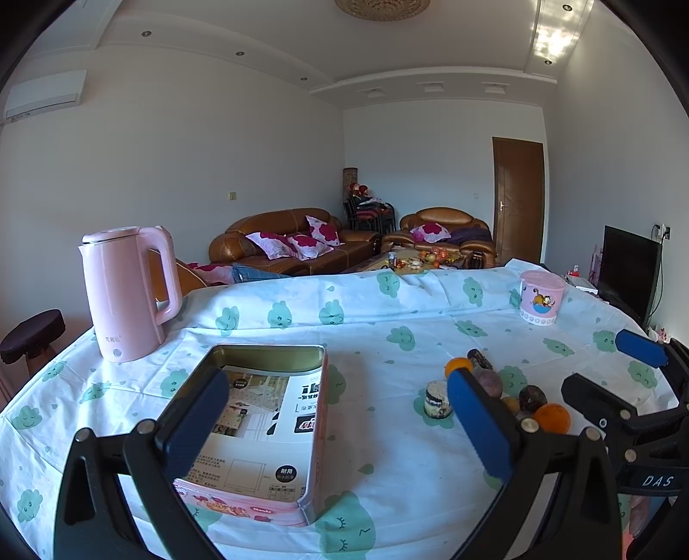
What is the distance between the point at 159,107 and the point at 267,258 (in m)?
1.865

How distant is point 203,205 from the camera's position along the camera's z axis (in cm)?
224.6

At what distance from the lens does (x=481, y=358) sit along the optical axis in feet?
0.941

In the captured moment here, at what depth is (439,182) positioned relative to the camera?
3722 millimetres

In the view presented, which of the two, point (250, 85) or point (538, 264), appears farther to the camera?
point (538, 264)

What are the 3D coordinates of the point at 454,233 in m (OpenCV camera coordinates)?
(1.564, -0.818, 3.216)

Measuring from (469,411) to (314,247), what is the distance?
103.49 inches

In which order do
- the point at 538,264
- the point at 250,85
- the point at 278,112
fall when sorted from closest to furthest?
the point at 250,85
the point at 278,112
the point at 538,264

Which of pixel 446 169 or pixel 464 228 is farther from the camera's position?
pixel 446 169

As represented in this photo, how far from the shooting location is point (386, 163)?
4023 mm

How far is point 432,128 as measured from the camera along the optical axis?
11.368 feet

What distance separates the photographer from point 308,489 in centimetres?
13.8

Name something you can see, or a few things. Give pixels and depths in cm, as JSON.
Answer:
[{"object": "pink tin", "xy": [258, 430], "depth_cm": 23.6}]

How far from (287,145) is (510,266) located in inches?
133.13

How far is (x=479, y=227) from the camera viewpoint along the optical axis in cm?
324.9

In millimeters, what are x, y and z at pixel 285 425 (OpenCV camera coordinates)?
(-53, 134, 244)

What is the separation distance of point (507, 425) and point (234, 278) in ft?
4.904

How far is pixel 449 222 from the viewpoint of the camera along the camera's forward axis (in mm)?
3461
